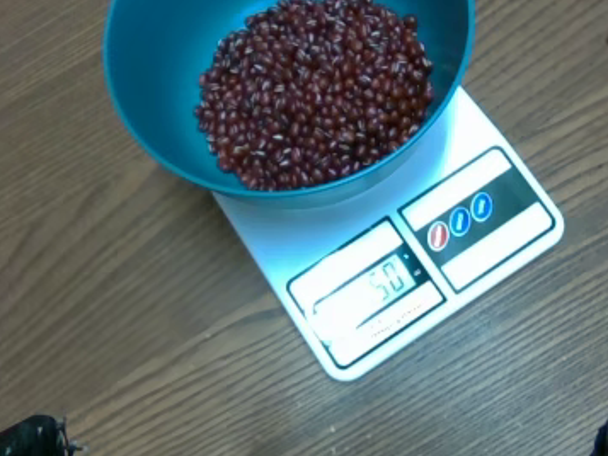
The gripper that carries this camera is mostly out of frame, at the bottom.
Q1. pointing at the blue bowl at (159, 48): required horizontal and vertical move
Answer in millimeters. Reply in plain English.
A1. The end effector points straight at the blue bowl at (159, 48) after shifting 93 millimetres to the left and 42 millimetres up.

Q2. From this vantage point, how far off is the scale at (285, 225)? Answer in millimeters. Reply in plain English.
A2. From the lens, the scale at (285, 225) is about 307 millimetres away.

Q3. What is the separation between the fingertips and the display at (377, 286)? Answer in millimeters. Reply in plain English.
A3. The gap from the gripper tips to the display at (377, 286) is around 203 millimetres.

Q4. left/right distance from the fingertips to the scale at (285, 225)
Answer in millimeters. Reply in plain English.
A4. Laterally, the scale at (285, 225) lies away from the gripper tips by 29 millimetres to the left.

